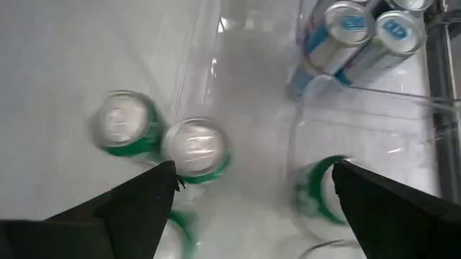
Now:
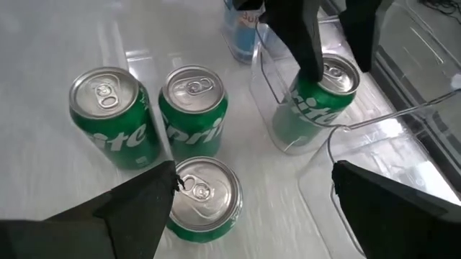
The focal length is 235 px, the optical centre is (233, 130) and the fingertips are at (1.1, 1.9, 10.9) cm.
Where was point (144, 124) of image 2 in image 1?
[152, 151]
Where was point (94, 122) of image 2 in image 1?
[117, 148]
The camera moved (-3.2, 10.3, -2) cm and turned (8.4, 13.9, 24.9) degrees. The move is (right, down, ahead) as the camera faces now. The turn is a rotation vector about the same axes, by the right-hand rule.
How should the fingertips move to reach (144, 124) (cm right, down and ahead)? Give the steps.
In image 1: (152, 151)
Lens distortion: small
Without the rotation = (152, 151) rotated by (-8.4, -13.9, -24.9) degrees = (106, 241)
Parallax in y = 241 − 124 = 117 px
Pixels from centre = 241 − 130 = 111 px
Depth = (focal length × move down − pixels from centre × move ahead) ÷ parallax = (235 × 10.3 − 111 × (-2)) ÷ 117 = (2420.5 − (-222)) ÷ 117 = 2642.5 ÷ 117 = 22.6 cm
Right of the camera = (x − centre x) × depth ÷ focal length = (144 − 233) × 22.6 ÷ 235 = -8.6 cm
Down from the camera = (y − centre y) × depth ÷ focal length = (124 − 130) × 22.6 ÷ 235 = -0.6 cm
Offset = (right, down, depth) − fingertips = (-8.6, -0.6, 22.6) − (1.1, 1.9, 10.9) = (-9.7, -2.5, 11.7) cm
Would the fingertips close on that exact spot? no
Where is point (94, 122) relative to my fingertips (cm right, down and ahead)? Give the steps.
In image 1: (117, 148)
Lens distortion: small
Without the rotation = (117, 148) rotated by (-8.4, -13.9, -24.9) degrees = (62, 260)
Parallax in y = 260 − 122 = 138 px
Pixels from centre = 260 − 130 = 130 px
Depth = (focal length × move down − pixels from centre × move ahead) ÷ parallax = (235 × 10.3 − 130 × (-2)) ÷ 138 = (2420.5 − (-260)) ÷ 138 = 2680.5 ÷ 138 = 19.4 cm
Right of the camera = (x − centre x) × depth ÷ focal length = (94 − 233) × 19.4 ÷ 235 = -11.5 cm
Down from the camera = (y − centre y) × depth ÷ focal length = (122 − 130) × 19.4 ÷ 235 = -0.7 cm
Offset = (right, down, depth) − fingertips = (-11.5, -0.7, 19.4) − (1.1, 1.9, 10.9) = (-12.6, -2.6, 8.5) cm
Would the fingertips close on that exact spot? no
